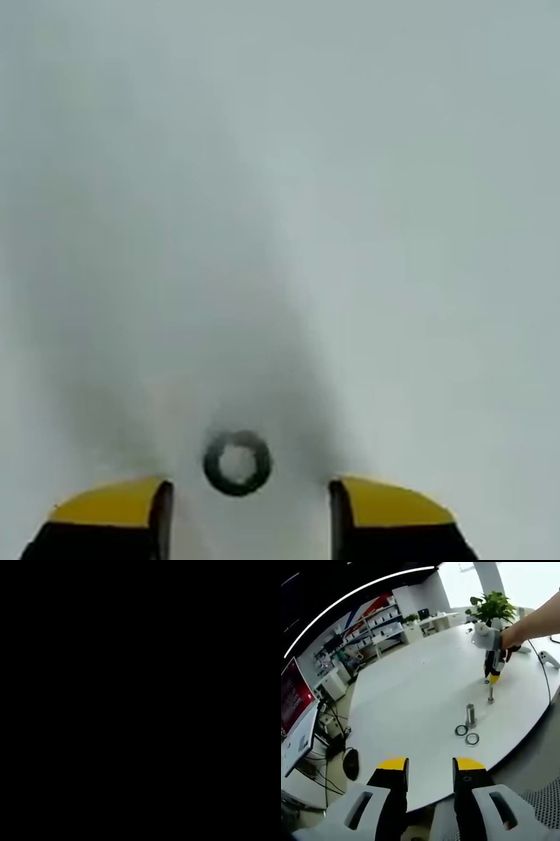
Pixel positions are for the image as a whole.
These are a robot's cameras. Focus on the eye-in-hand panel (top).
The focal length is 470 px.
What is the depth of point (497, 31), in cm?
17.0
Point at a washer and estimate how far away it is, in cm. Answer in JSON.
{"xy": [237, 466], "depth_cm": 12.6}
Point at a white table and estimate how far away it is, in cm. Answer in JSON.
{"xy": [441, 100], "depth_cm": 15.8}
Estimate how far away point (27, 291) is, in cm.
14.2
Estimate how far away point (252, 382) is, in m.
0.132
